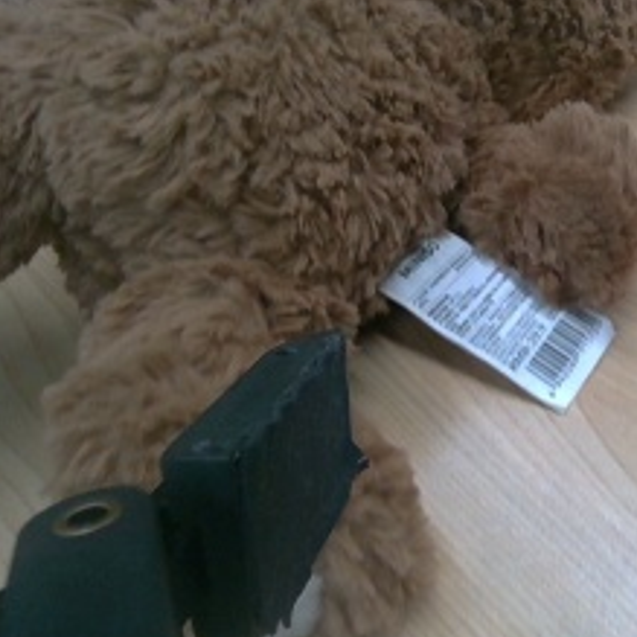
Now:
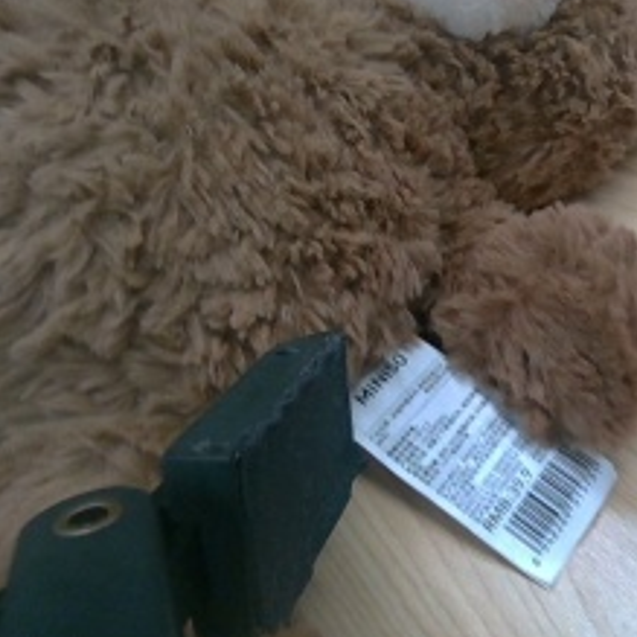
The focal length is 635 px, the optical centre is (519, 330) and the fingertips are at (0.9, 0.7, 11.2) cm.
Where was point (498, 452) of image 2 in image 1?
[518, 313]
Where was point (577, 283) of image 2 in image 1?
[583, 160]
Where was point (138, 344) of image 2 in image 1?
[245, 199]
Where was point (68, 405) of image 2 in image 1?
[187, 249]
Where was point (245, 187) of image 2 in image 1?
[327, 81]
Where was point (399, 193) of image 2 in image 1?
[437, 104]
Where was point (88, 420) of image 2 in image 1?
[204, 259]
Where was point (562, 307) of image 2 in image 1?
[571, 179]
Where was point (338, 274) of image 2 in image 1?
[396, 155]
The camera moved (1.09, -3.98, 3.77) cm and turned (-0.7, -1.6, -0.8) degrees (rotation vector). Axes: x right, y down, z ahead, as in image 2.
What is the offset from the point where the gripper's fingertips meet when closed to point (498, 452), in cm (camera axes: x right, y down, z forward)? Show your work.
Match in image 1: (518, 313)
Lens distortion: small
Corrected for the turn = (518, 313) rotated by (0.7, 1.6, 0.8) degrees = (536, 305)
Disparity in y = 305 − 452 = -147 px
Pixels from centre = 305 − 330 = -25 px
Depth = (focal length × move down − pixels from centre × move ahead) ÷ disparity = (635 × (-3.98) − (-25) × 3.77) ÷ (-147) = (-2527.3 − (-94.25)) ÷ (-147) = -2433.05 ÷ (-147) = 16.6 cm
Right of the camera = (x − centre x) × depth ÷ focal length = (498 − 519) × 16.6 ÷ 635 = -0.5 cm
Down from the camera = (y − centre y) × depth ÷ focal length = (452 − 330) × 16.6 ÷ 635 = 3.2 cm
Offset = (right, down, depth) − fingertips = (-0.5, 3.2, 16.6) − (0.9, 0.7, 11.2) = (-1.4, 2.5, 5.4) cm
If I closed now, would that point be between the fingertips? no
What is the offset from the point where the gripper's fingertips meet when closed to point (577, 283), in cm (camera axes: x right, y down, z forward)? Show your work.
Match in image 1: (583, 160)
Lens distortion: small
Corrected for the turn = (583, 160) rotated by (0.7, 1.6, 0.8) degrees = (604, 152)
Disparity in y = 152 − 283 = -131 px
Pixels from centre = 152 − 330 = -178 px
Depth = (focal length × move down − pixels from centre × move ahead) ÷ disparity = (635 × (-3.98) − (-178) × 3.77) ÷ (-131) = (-2527.3 − (-671.06)) ÷ (-131) = -1856.24 ÷ (-131) = 14.2 cm
Right of the camera = (x − centre x) × depth ÷ focal length = (577 − 519) × 14.2 ÷ 635 = 1.3 cm
Down from the camera = (y − centre y) × depth ÷ focal length = (283 − 330) × 14.2 ÷ 635 = -1.1 cm
Offset = (right, down, depth) − fingertips = (1.3, -1.1, 14.2) − (0.9, 0.7, 11.2) = (0.4, -1.8, 3.0) cm
If I closed now, would that point be between the fingertips? no
